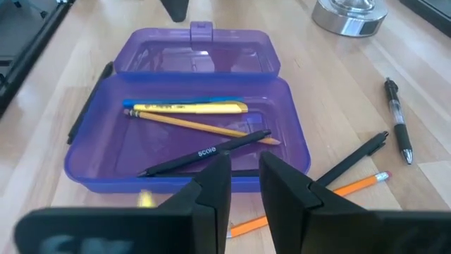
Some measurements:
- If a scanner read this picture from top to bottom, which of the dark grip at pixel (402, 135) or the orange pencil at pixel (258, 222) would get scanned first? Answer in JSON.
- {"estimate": "the dark grip"}
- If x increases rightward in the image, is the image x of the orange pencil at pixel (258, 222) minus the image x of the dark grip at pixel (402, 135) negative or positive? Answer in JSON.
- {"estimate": "negative"}
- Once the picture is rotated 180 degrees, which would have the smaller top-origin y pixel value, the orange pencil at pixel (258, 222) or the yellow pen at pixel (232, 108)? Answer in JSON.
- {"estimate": "the orange pencil"}
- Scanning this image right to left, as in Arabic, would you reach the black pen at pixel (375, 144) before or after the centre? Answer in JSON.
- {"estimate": "before"}
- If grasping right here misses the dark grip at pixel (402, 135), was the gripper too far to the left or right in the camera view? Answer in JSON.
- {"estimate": "left"}
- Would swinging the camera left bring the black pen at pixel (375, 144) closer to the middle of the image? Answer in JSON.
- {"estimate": "no"}
